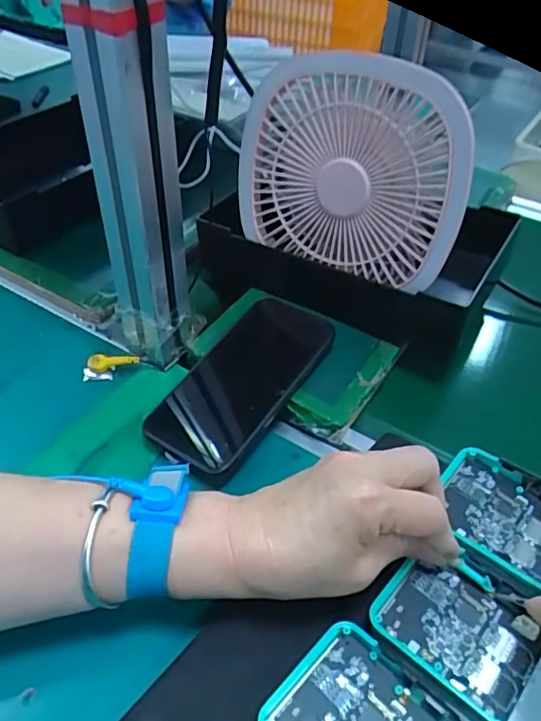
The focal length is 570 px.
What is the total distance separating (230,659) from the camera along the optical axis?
310mm

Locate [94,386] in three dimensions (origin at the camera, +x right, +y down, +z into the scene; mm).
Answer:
(-141, 21, 455)

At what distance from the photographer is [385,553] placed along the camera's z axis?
1.026 ft

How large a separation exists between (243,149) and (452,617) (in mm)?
389

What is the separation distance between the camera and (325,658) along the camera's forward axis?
30.2cm

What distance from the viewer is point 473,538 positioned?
354 mm

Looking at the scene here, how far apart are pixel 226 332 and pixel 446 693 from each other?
291 millimetres

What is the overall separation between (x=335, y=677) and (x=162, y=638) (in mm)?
102

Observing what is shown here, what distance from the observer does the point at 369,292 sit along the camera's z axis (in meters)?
0.462

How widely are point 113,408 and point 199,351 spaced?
0.269 ft

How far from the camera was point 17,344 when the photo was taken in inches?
19.03

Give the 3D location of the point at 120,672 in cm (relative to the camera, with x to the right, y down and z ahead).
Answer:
(-8.3, 17.2, 31.5)

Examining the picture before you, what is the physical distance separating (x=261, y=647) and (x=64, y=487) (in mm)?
139

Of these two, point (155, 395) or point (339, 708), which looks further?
point (155, 395)

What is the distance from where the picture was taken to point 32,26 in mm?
1020

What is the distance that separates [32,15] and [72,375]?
874mm

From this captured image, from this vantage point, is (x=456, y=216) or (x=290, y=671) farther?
(x=456, y=216)

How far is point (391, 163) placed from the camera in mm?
432

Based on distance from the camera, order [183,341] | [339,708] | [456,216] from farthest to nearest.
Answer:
[183,341], [456,216], [339,708]

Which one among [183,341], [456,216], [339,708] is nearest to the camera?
[339,708]

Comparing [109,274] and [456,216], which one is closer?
[456,216]

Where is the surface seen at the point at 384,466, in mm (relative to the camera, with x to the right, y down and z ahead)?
(61, 57, 306)

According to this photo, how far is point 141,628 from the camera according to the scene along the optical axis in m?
0.332
